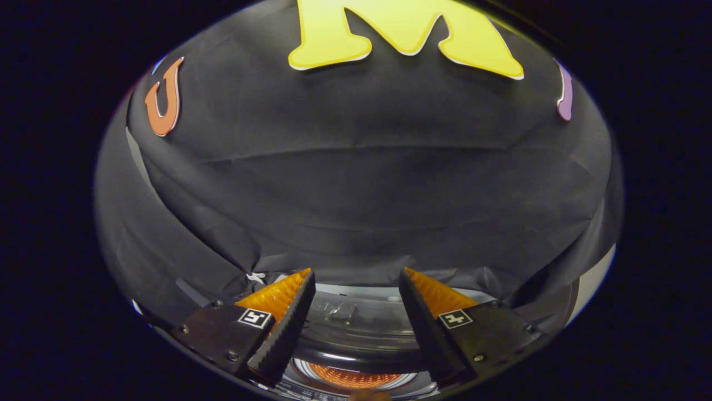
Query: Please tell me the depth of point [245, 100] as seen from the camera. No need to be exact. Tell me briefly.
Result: It's roughly 24 cm from the lens.
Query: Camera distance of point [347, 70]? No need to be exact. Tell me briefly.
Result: Depth: 20 cm.
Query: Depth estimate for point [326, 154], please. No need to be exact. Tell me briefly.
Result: It's roughly 33 cm from the lens.
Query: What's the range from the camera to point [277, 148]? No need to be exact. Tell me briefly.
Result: 33 cm or so.
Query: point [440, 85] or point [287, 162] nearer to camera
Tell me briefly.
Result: Closer: point [440, 85]
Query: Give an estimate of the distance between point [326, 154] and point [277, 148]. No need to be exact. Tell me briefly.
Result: They're about 11 cm apart.
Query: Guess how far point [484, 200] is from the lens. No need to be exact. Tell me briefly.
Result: 36 cm or so.
